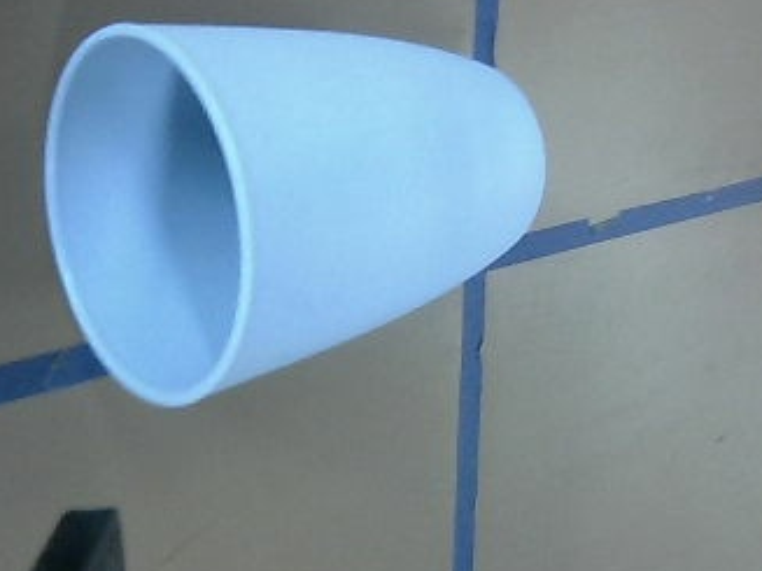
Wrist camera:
Sideways, where's the cup at (264, 192) compared to the fingertips?
A. 1.3 inches to the left B. 1.3 inches to the right
A
Estimate the vertical offset, in the tool frame, from the end-effector axis to the cup at (264, 192).
A. 1.6 inches down B. 1.6 inches up
B
What is the projected distance from the fingertips to the cup at (264, 192) along the approach direction?
A. 2.2 inches B. 3.1 inches
A
